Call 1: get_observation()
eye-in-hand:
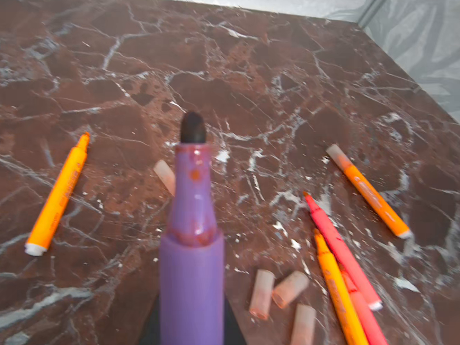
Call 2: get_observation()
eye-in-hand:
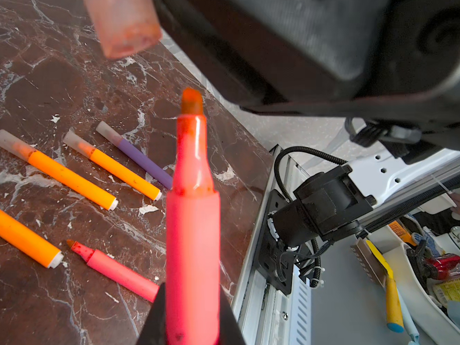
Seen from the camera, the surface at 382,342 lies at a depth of 18.8 in.
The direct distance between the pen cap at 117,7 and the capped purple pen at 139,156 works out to 10.8 in.
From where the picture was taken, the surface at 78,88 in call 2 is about 12.3 in away.
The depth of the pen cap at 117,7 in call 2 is 2.0 in.
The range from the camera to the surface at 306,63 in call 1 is 19.6 in.
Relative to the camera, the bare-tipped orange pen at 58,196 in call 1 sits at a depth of 7.4 in.
